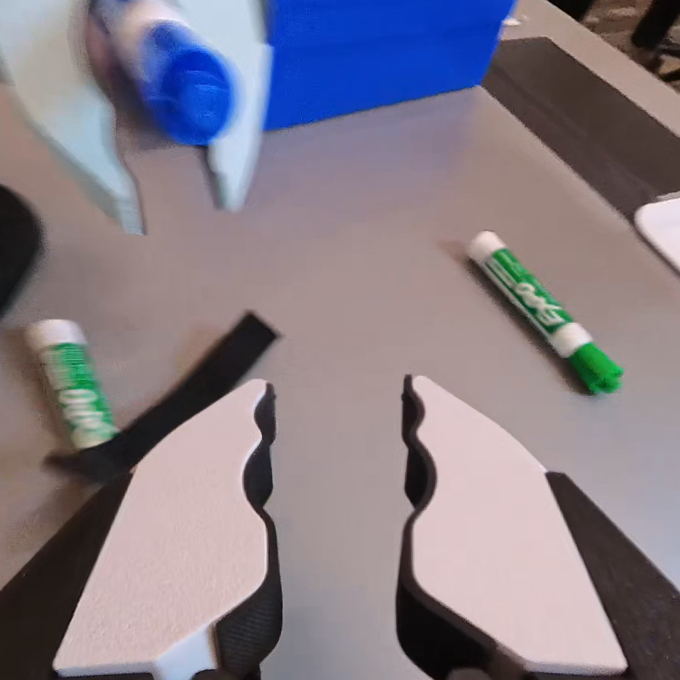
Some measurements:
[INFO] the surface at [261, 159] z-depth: 37.3 centimetres
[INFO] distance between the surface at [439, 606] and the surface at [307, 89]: 38.6 centimetres
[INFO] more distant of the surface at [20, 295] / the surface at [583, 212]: The surface at [583, 212]
